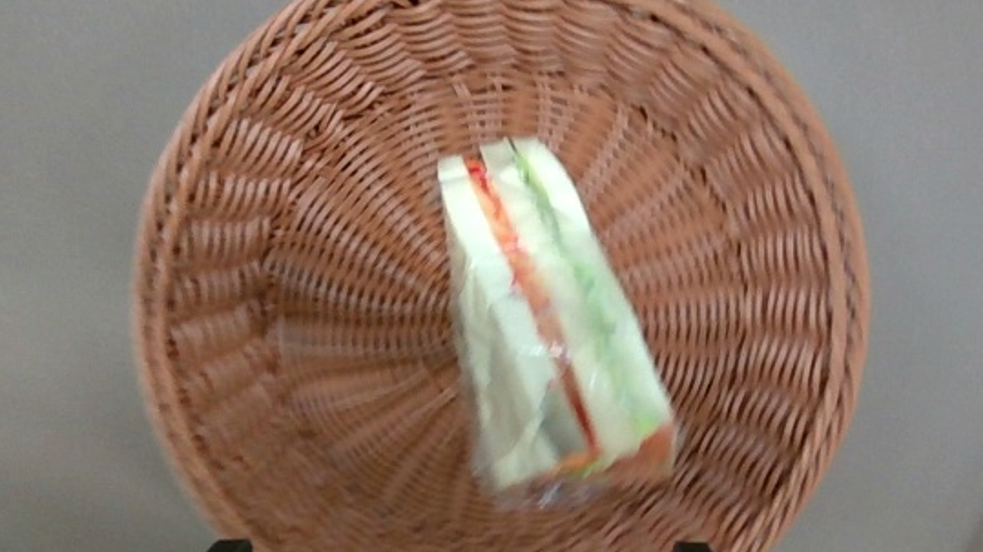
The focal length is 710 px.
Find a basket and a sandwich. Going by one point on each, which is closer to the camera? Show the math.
Basket: pixel (261, 246), depth ≈ 31.5 cm
Sandwich: pixel (544, 327), depth ≈ 22.5 cm
Depths: 22.5 < 31.5
Closer to the camera: sandwich
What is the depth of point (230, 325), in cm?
31.0
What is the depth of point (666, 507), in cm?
32.9
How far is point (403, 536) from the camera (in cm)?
33.5
